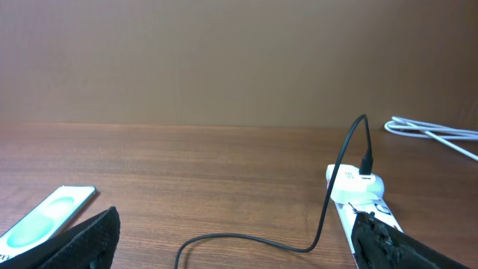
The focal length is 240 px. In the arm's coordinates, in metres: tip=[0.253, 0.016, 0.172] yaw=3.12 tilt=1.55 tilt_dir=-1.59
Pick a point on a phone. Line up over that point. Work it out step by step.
Phone: pixel (43, 223)
Where the gripper would land: below the image
Error right in the image ≈ -0.277 m
Error up in the image ≈ 0.179 m
Image right, in the arm's axes = (cos(yaw), sin(yaw)) = (cos(3.12), sin(3.12)) = (-1.000, 0.022)
Image up, in the arm's axes = (-sin(yaw), cos(yaw)) = (-0.022, -1.000)
Move = error right × image right + error up × image up = -0.277 × (-1.000, 0.022) + 0.179 × (-0.022, -1.000) = (0.273, -0.185) m
Goal = tip + move = (0.253, 0.016) + (0.273, -0.185) = (0.526, -0.169) m
Length of the move = √(0.273² + (-0.185)²) = 0.330 m
Lined up already (within 0.02 m)? 0.330 ≥ 0.02, so no
